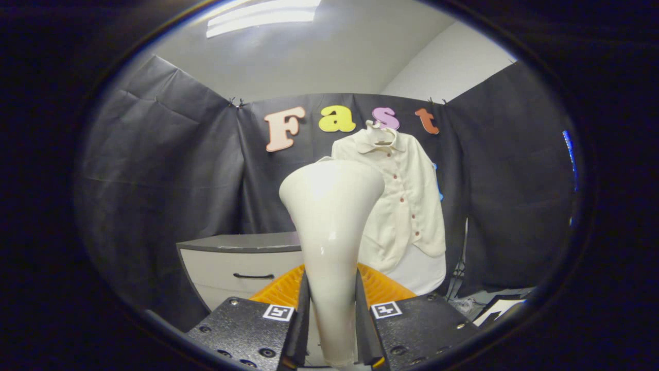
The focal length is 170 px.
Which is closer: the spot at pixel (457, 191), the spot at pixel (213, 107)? the spot at pixel (213, 107)
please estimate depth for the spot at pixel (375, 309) 0.062 metres
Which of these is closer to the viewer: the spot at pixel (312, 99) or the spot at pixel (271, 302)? the spot at pixel (271, 302)
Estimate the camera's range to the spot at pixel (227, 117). 0.812 metres
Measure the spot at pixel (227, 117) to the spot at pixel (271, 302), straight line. 1.151 metres
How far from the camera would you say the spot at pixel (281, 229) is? 0.811 metres
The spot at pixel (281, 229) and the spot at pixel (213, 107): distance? 0.916 metres
